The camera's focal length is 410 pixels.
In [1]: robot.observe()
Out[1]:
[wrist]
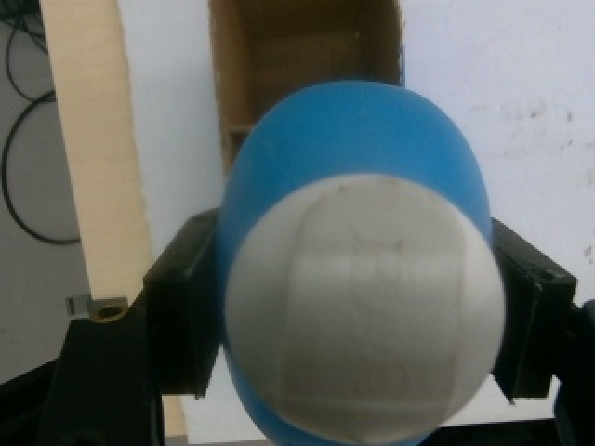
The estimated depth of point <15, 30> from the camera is 106 centimetres.
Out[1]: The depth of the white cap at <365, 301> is 6 centimetres.
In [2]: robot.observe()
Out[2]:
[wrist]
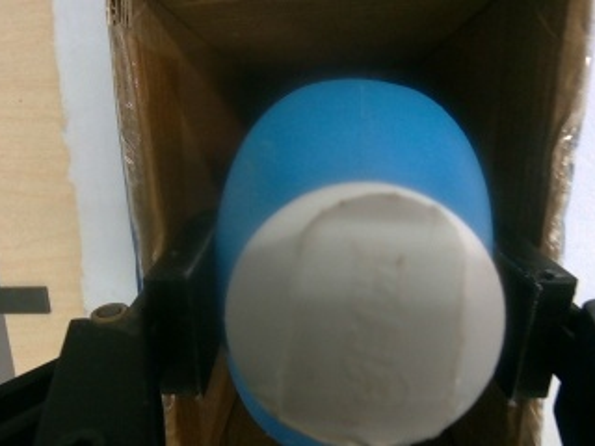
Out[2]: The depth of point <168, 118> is 10 centimetres.
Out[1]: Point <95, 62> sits 40 centimetres from the camera.
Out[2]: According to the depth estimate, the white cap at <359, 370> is 7 centimetres from the camera.
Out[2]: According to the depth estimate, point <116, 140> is 26 centimetres from the camera.
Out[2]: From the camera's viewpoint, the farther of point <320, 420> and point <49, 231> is point <49, 231>.
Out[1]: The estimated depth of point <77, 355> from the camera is 6 centimetres.
